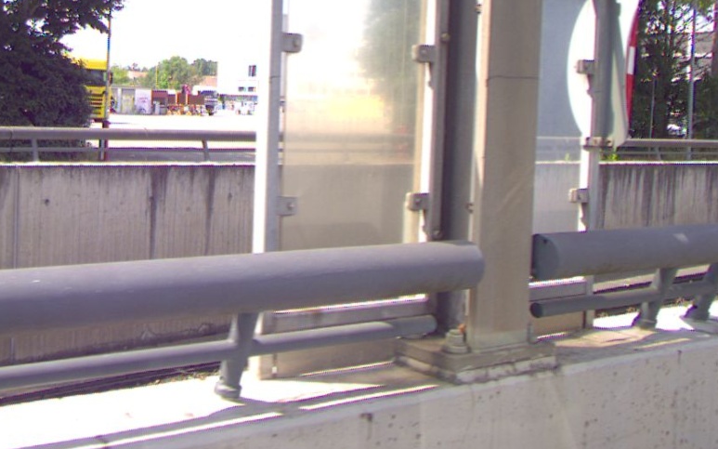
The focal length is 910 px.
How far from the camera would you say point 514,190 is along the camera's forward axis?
302cm

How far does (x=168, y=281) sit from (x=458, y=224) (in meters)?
8.73

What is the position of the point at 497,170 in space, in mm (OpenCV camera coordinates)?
(408, -164, 2967)

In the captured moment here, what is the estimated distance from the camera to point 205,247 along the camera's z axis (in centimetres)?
1167

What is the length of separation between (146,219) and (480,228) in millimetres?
8586

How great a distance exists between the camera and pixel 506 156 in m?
2.97

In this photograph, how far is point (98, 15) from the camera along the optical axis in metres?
21.3

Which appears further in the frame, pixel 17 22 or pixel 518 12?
pixel 17 22

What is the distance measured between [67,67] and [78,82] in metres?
0.46

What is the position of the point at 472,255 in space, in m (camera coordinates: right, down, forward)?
(0.32, 0.08, 2.92)

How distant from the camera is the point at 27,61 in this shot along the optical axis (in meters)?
20.9

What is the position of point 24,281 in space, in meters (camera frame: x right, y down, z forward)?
(-3.76, 0.65, 9.94)

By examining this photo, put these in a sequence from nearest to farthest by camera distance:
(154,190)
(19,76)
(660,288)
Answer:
(660,288)
(154,190)
(19,76)

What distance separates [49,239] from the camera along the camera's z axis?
10.1 metres

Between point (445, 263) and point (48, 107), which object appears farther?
point (48, 107)

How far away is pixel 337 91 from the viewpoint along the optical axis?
280 cm

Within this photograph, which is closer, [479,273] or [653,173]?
[479,273]

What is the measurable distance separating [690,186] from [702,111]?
887 inches

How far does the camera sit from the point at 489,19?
2.85m

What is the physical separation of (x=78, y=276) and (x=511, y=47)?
8398mm

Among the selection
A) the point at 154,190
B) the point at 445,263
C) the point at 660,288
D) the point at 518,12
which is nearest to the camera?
the point at 445,263

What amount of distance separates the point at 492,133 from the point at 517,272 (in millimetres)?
448

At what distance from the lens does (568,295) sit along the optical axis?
3646 mm
